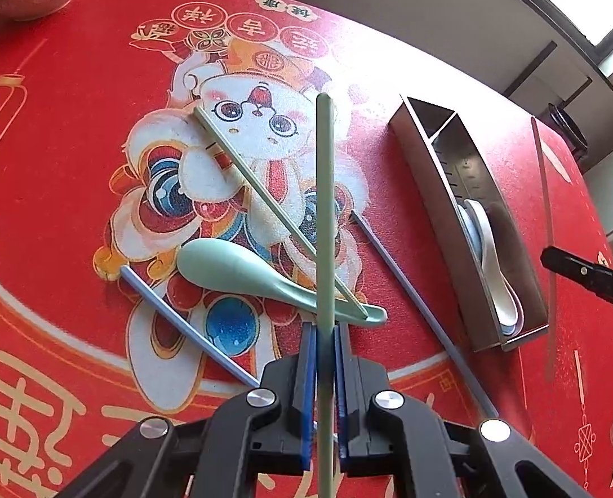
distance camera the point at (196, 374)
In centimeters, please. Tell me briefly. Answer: The distance between the lens and the point at (196, 374) is 19.2 cm.
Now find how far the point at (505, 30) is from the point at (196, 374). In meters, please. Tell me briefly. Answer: The distance of the point at (196, 374) from the point at (505, 30) is about 1.531 m.
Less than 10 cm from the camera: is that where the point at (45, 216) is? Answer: No.
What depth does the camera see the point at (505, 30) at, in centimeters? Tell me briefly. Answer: The depth of the point at (505, 30) is 102.2 cm.
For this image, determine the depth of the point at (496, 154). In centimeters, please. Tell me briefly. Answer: The point at (496, 154) lies at roughly 44.7 cm from the camera.
